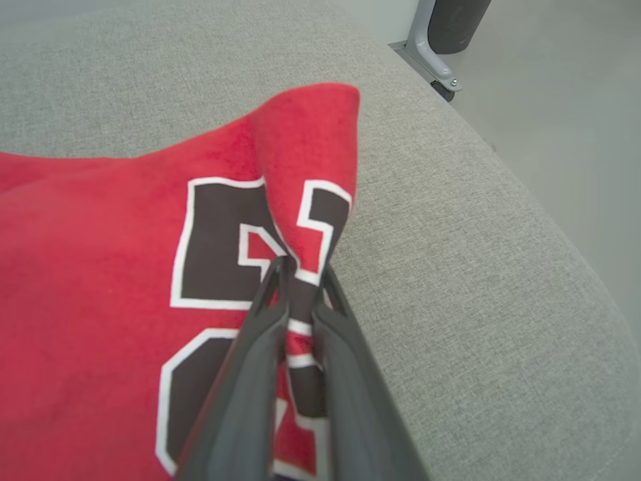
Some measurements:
Distance between the surface at (484,335) and the surface at (562,59) please
Report lengths in centimeters. -> It's about 128.0 cm.
The surface at (410,244) and the surface at (605,48): which is further from the camera? -> Farther: the surface at (605,48)
Say whether the surface at (113,100) is located less than 40 cm from the camera that shot this. -> Yep.
